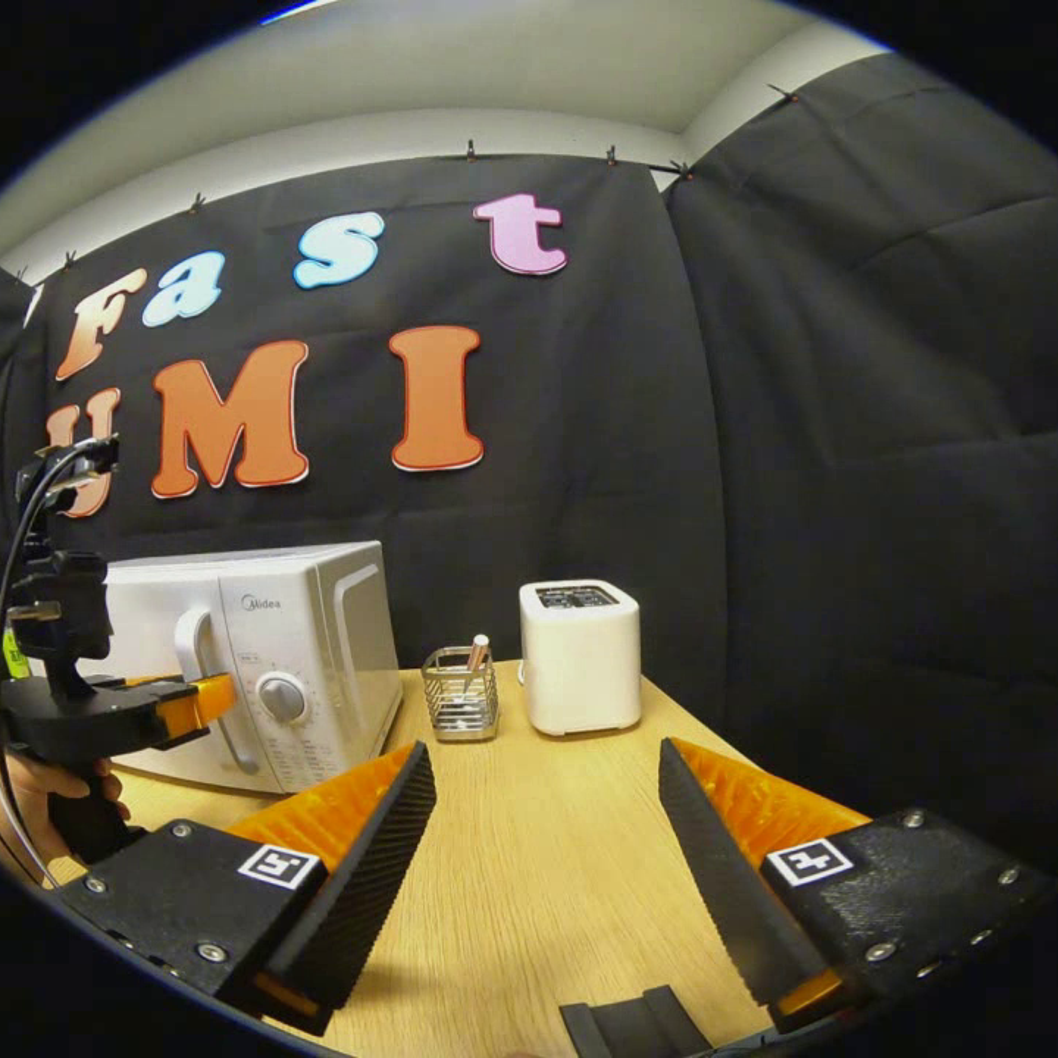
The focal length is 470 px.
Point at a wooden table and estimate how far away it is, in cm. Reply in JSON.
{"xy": [540, 882], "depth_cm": 23.6}
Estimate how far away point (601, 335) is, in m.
0.793
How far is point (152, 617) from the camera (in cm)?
28.3
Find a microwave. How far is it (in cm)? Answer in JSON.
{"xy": [304, 647], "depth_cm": 30.8}
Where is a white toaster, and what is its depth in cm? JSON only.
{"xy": [579, 654], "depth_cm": 44.0}
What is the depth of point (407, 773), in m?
0.125
